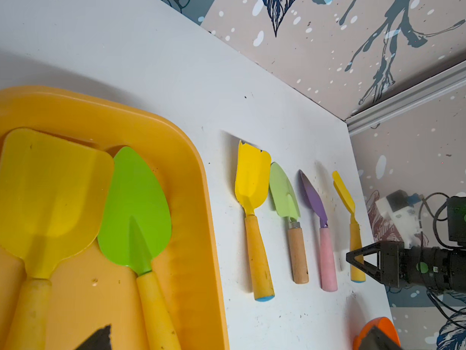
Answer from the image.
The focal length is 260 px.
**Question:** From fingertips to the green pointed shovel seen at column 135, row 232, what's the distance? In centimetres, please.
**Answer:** That's about 17.0 centimeters.

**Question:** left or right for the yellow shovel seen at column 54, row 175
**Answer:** Left, no doubt.

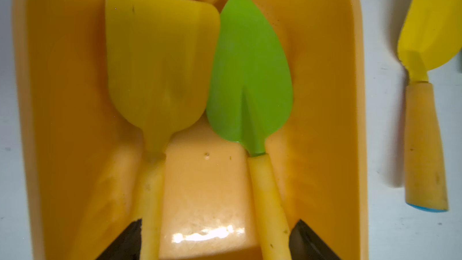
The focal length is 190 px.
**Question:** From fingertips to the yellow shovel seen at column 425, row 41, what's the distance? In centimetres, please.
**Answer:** That's about 23.2 centimeters.

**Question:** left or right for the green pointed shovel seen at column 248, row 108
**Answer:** Right, no doubt.

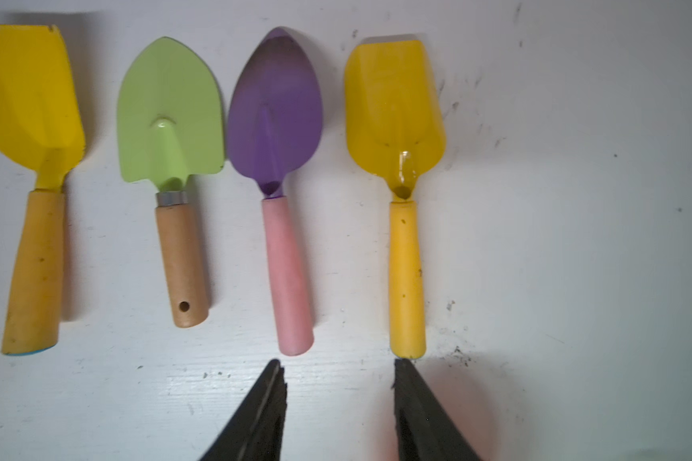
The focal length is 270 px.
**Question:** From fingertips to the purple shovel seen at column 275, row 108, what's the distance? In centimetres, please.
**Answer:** That's about 14.4 centimeters.

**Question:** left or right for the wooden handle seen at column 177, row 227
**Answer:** Left, no doubt.

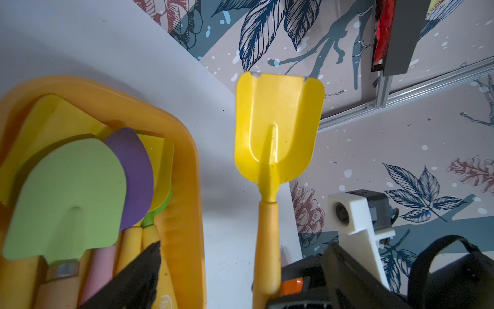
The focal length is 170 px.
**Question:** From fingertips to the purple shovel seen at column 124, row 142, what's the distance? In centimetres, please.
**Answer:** That's about 17.4 centimeters.

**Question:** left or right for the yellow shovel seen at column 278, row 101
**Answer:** Right, no doubt.

